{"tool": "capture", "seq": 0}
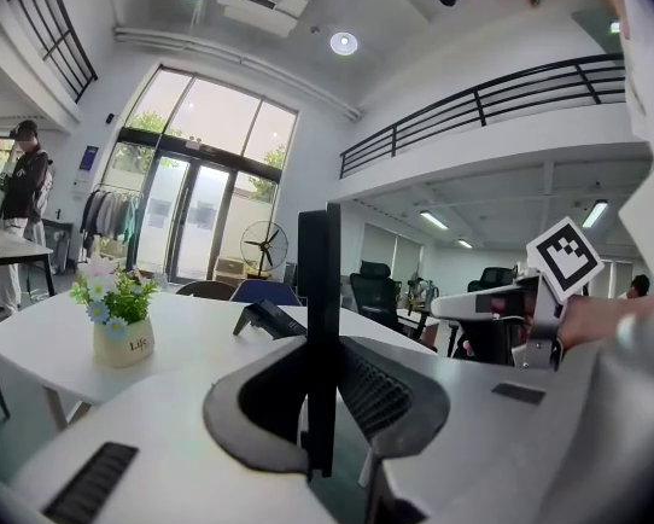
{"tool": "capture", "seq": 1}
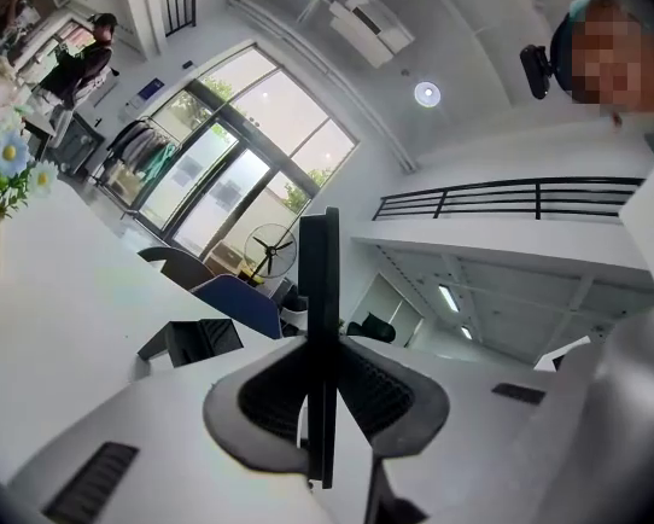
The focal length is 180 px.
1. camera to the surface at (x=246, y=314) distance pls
About 0.67 m
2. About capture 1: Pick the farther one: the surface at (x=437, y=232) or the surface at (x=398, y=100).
The surface at (x=398, y=100)
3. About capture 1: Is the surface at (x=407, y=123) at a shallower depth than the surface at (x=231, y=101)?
No
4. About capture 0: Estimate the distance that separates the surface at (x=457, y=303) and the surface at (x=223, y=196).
About 3.91 m
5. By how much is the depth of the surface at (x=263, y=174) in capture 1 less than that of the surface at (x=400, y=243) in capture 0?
2.35 m
